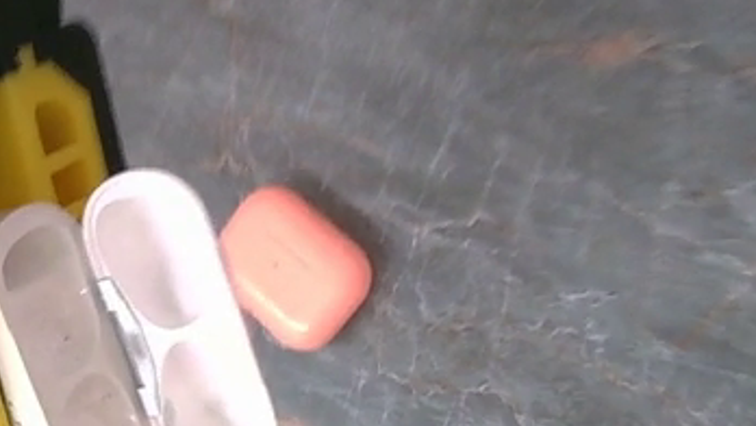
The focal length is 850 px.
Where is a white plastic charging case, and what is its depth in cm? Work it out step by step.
Location: (131, 379)
Edges: (4, 393), (239, 315)
Size in pixels = √((239 − 4)² + (393 − 315)²) = 248 px
Actual size ≈ 4.1 cm
Distance = focal length × actual size / size in pixels = 850 × 4.1 / 248 = 14.1 cm
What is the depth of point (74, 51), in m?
0.165
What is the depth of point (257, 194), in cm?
32.0
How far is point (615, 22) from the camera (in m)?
0.293
